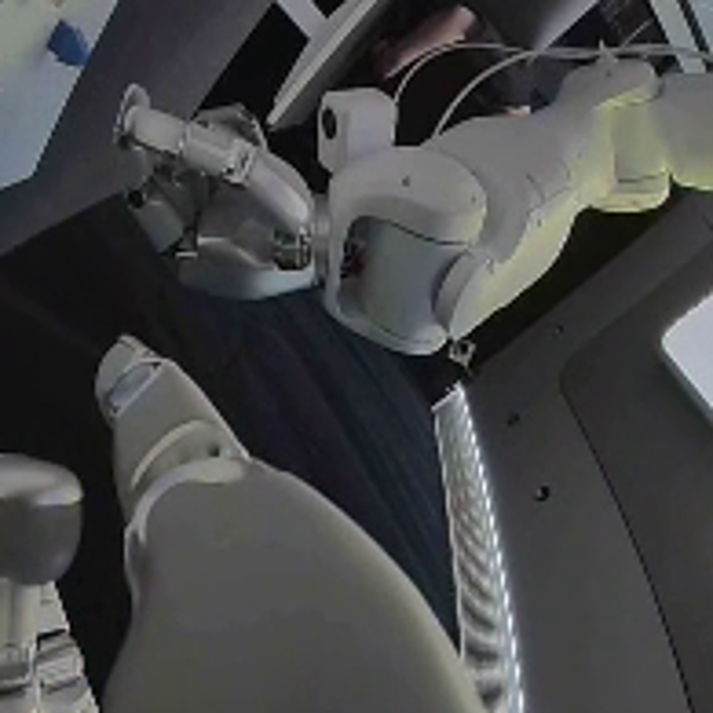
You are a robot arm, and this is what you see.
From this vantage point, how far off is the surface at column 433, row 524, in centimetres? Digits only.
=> 204.7
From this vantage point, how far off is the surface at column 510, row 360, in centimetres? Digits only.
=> 278.3
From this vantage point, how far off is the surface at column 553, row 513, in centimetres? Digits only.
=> 189.9
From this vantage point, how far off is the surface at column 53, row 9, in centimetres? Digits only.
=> 24.6
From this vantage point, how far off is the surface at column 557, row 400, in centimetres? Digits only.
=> 233.9
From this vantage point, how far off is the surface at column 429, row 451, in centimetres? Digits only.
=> 243.6
